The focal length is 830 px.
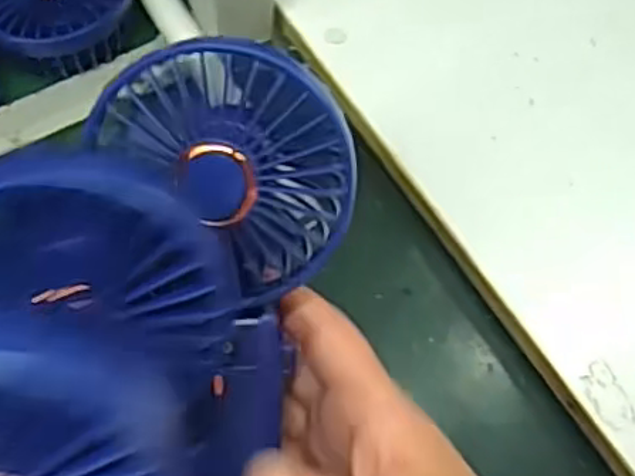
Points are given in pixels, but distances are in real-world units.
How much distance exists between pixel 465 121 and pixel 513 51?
62 mm

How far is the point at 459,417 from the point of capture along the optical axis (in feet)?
1.402

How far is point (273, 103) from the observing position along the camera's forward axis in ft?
0.842

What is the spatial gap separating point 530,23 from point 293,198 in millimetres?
293

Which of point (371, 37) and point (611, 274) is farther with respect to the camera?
point (371, 37)

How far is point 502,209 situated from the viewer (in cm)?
44.0

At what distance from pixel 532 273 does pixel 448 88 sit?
11.5 centimetres

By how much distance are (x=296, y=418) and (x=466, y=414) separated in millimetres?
130

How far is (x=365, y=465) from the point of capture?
281 millimetres

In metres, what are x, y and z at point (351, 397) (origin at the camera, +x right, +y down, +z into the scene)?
(0.011, 0.053, 0.288)

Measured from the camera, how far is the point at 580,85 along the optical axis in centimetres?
47.5

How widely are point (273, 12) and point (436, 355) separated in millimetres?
214

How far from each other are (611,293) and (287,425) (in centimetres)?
19.2

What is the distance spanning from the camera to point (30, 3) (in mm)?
456

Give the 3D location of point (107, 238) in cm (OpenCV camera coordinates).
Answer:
(-6.0, -0.1, 23.9)

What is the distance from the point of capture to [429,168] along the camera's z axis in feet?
1.467

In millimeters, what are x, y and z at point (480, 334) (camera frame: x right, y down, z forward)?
(83, 48, 431)

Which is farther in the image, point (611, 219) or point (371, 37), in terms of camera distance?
point (371, 37)

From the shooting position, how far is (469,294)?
17.15 inches

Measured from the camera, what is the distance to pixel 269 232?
0.879ft
